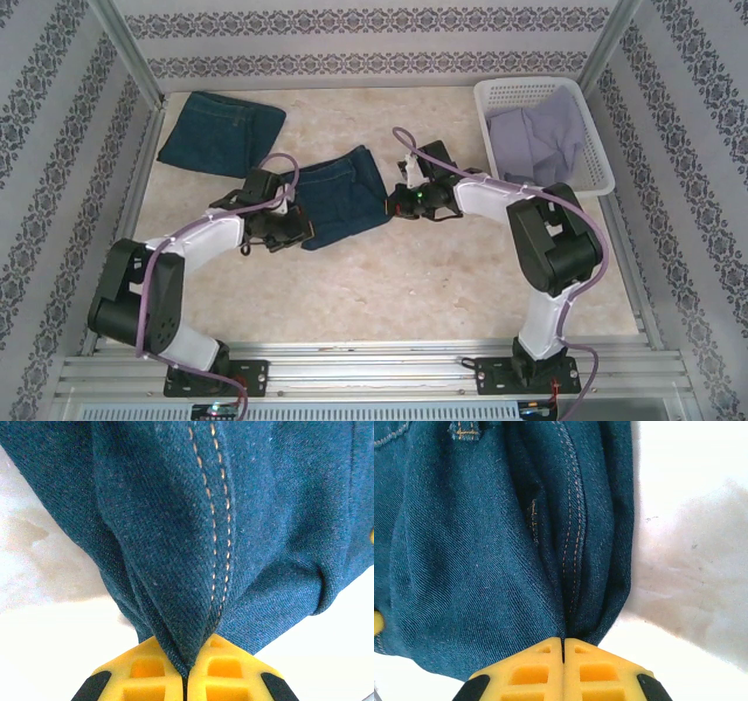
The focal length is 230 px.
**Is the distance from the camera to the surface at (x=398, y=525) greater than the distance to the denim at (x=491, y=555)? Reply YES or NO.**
YES.

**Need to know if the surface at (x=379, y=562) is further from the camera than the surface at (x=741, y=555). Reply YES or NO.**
YES.

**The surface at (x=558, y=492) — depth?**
Around 0.105 meters.

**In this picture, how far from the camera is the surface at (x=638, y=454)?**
Around 0.103 meters.

